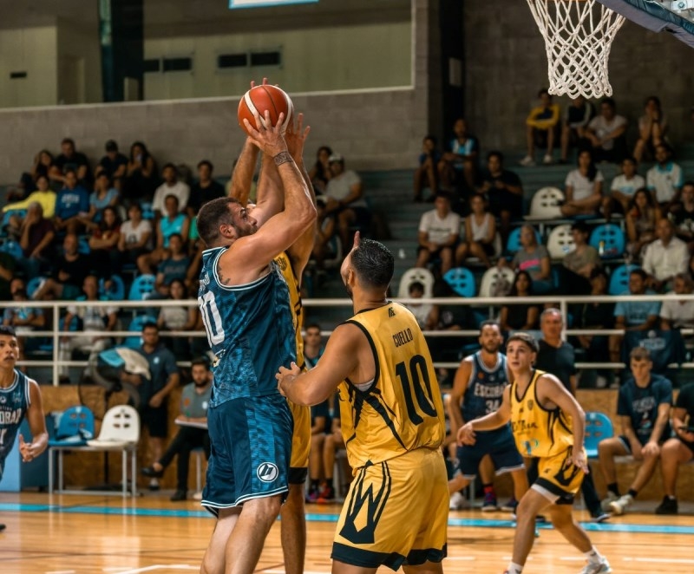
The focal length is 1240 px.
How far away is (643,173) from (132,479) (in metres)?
6.81

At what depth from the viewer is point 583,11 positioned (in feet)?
25.8

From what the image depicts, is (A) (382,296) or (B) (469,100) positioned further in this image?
(B) (469,100)

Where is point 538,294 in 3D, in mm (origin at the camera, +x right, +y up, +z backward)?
(1933, -75, -12562)

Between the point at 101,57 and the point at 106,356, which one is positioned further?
the point at 101,57

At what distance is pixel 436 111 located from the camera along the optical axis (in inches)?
653

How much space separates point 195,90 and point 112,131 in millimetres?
1332

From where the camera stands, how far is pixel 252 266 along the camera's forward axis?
16.7 feet

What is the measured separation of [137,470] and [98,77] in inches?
286

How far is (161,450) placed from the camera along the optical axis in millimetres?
12938

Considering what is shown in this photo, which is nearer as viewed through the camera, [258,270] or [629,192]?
[258,270]

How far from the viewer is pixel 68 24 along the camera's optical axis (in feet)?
61.6

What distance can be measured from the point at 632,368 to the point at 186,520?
415 centimetres

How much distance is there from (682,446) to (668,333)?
1.18m

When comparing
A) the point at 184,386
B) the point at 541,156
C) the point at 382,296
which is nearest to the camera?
the point at 382,296

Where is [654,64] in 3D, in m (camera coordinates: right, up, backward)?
(4.06, 2.94, -16.41)

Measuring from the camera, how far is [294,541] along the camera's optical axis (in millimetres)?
5574

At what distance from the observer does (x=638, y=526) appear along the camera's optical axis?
1015 cm

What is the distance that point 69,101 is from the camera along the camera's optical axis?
18.3 metres

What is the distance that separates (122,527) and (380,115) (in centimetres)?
788

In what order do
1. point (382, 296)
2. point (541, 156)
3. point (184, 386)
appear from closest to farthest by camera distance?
point (382, 296)
point (184, 386)
point (541, 156)

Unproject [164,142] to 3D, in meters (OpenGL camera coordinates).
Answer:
(-2.58, 2.04, -17.59)

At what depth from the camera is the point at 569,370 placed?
10906mm
